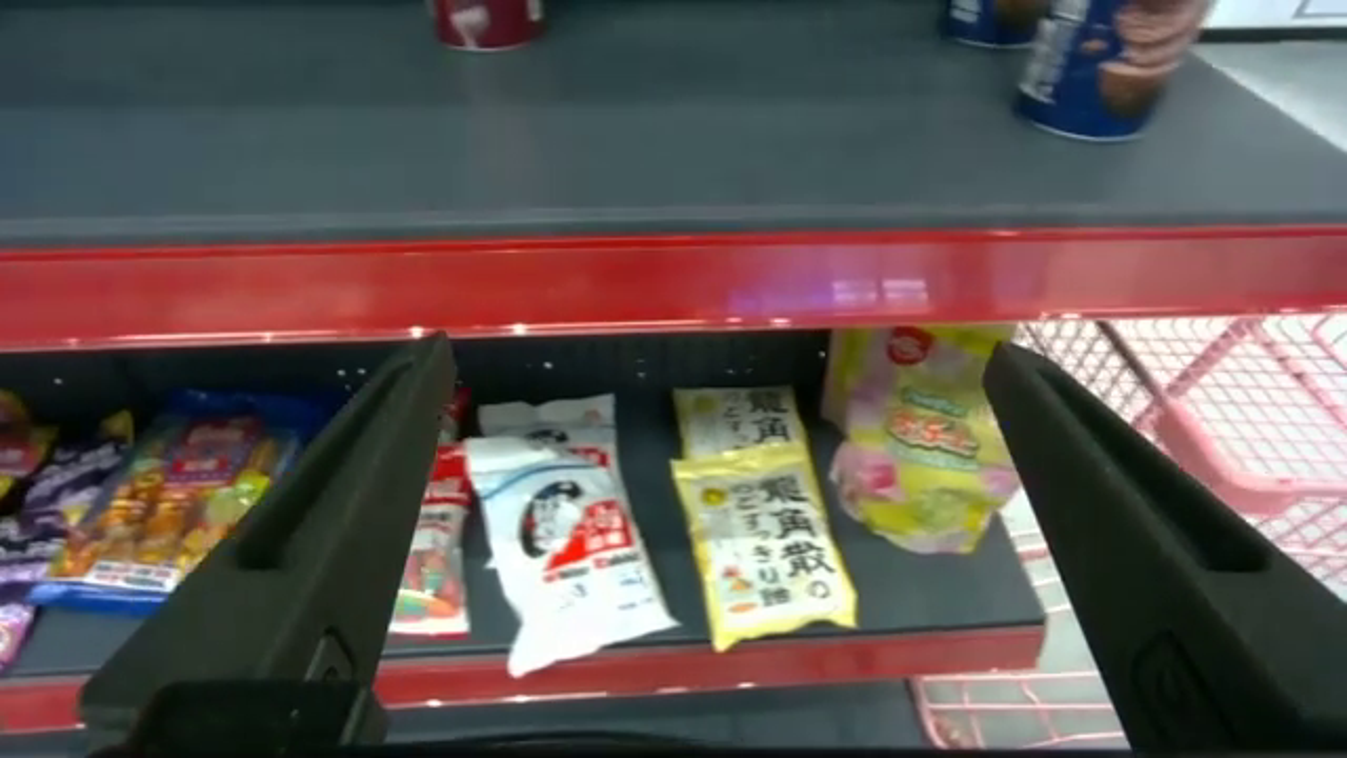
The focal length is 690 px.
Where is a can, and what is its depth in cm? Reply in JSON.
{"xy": [1110, 43], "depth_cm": 30.9}
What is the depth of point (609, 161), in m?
0.31
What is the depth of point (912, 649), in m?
0.59
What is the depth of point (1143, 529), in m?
0.09
